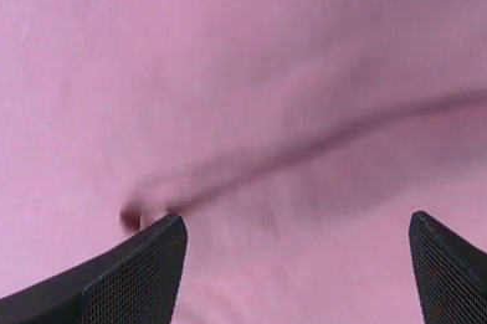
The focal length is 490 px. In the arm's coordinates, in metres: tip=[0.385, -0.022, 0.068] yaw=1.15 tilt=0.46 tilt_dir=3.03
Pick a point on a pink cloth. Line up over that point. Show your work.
Pink cloth: at (303, 51)
Going straight down, the gripper lands at: (319, 149)
Gap right in the picture: about -0.005 m
Gap up in the picture: about 0.040 m
Picture right, in the arm's axes = (cos(yaw), sin(yaw)) = (cos(1.15), sin(1.15)) = (0.408, 0.913)
Picture up, in the arm's axes = (-sin(yaw), cos(yaw)) = (-0.913, 0.408)
Move = gap right * picture right + gap up * picture up = -0.005 * (0.408, 0.913) + 0.040 * (-0.913, 0.408) = (-0.039, 0.012) m
New position = tip + move = (0.385, -0.022) + (-0.039, 0.012) = (0.346, -0.010) m
Length of the move = sqrt((-0.039)^2 + 0.012^2) = 0.041 m
Lined up already (within 0.02 m)? 0.041 >= 0.02, so no
